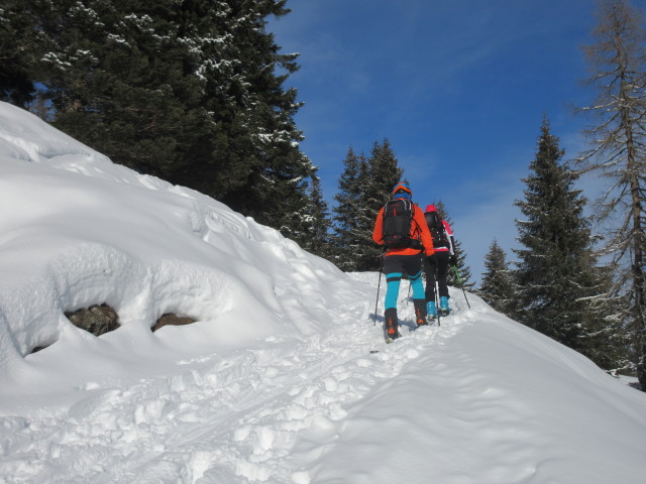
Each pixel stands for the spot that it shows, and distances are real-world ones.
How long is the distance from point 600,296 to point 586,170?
3.94 metres

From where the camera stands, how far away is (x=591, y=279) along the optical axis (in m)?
14.9

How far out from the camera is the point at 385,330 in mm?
5793

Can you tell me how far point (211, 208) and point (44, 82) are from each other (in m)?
6.27

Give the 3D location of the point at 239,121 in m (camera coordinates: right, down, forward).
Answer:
(-3.26, -4.72, 14.91)

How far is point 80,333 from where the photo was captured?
12.6ft

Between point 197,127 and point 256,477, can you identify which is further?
point 197,127

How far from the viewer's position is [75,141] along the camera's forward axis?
866 cm

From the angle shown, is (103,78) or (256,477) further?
(103,78)

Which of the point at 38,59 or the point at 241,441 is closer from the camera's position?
the point at 241,441

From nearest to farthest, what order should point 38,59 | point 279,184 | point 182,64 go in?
point 38,59
point 182,64
point 279,184

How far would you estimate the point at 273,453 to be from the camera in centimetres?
253

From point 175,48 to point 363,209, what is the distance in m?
14.9

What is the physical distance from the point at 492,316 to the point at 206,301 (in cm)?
582

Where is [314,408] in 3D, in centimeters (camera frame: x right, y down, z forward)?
(-7, 136, 310)

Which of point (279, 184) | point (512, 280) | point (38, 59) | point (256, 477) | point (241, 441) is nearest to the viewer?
point (256, 477)

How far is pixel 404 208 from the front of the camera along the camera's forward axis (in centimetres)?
602

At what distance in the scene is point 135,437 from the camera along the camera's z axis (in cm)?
286

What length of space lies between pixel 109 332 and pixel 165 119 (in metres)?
9.22

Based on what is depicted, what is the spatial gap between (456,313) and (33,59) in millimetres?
12594

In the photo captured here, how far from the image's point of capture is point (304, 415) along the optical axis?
9.91 feet

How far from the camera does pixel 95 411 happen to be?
3.07 meters

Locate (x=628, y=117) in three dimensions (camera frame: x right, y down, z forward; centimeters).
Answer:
(916, -374, 1142)
